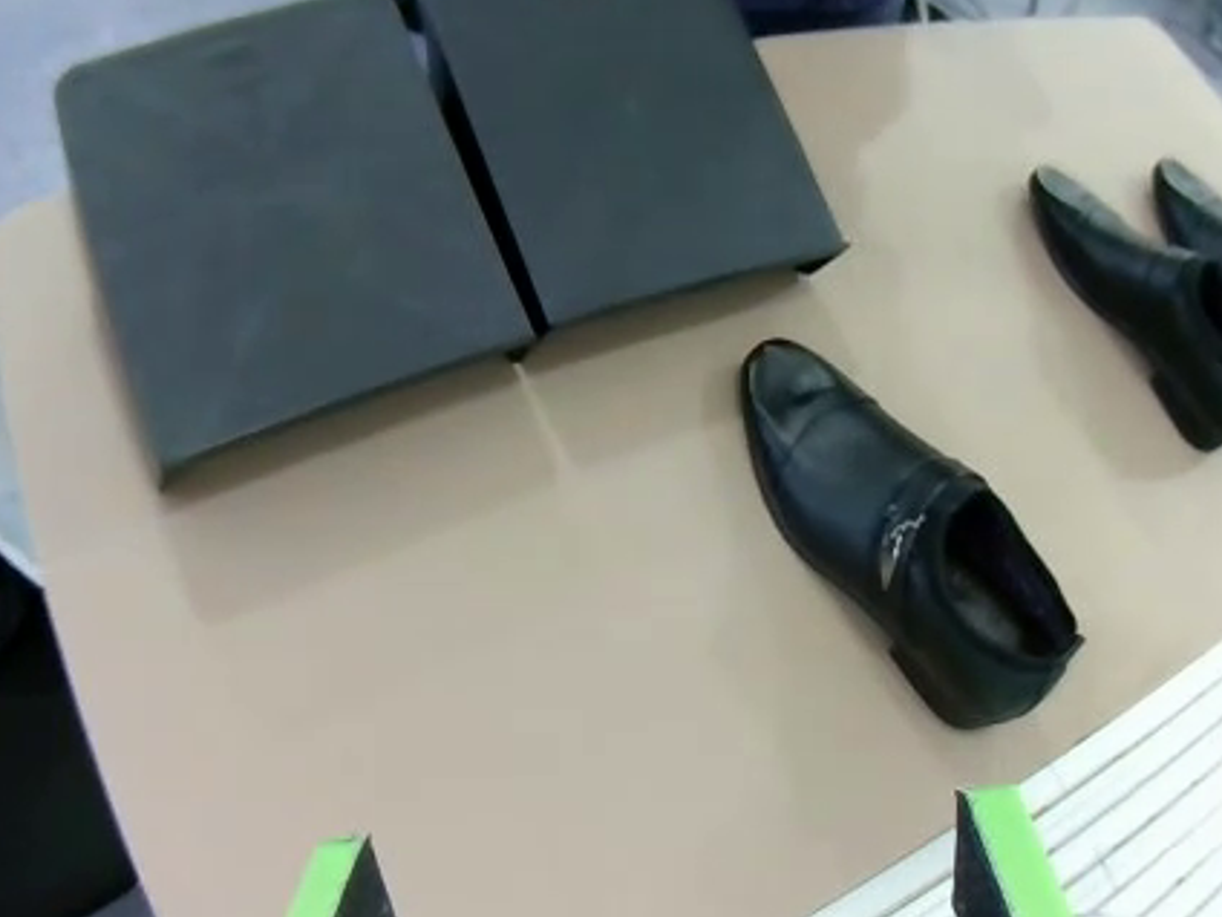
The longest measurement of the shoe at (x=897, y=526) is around 11 inches.
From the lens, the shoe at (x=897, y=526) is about 22 inches away.
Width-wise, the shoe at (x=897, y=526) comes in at 4 inches.
